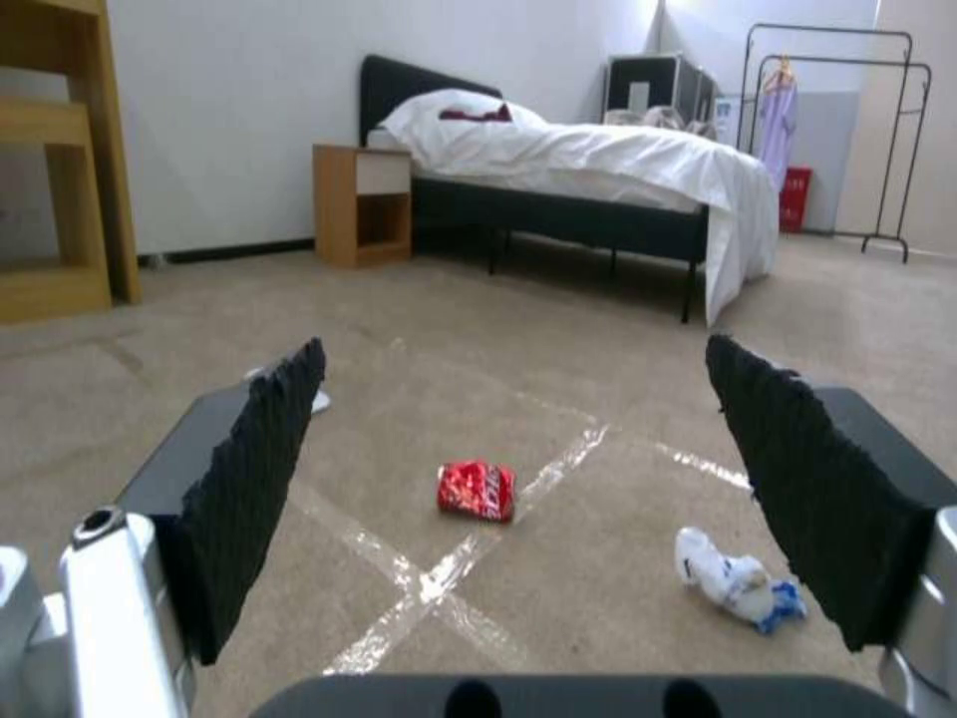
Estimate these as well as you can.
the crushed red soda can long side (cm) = 12.7
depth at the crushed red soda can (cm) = 82.5
